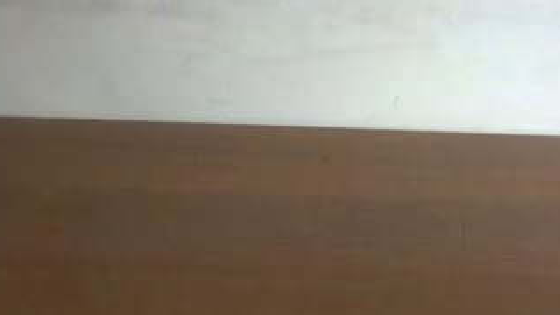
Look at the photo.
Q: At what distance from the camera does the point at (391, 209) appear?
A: 48.1 cm
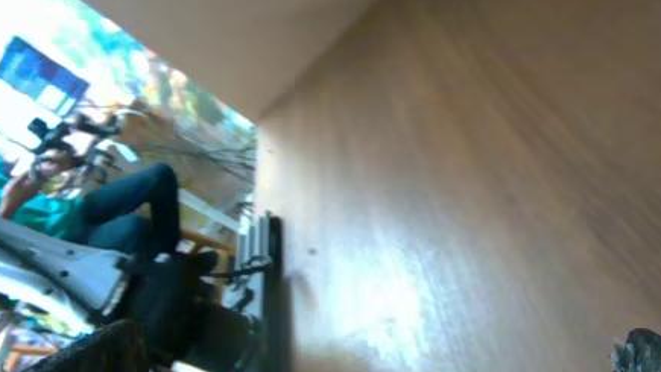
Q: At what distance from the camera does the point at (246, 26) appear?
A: 86.8 cm
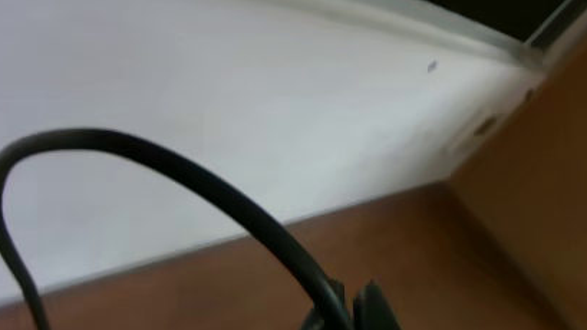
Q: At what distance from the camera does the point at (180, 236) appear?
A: 56.9 cm
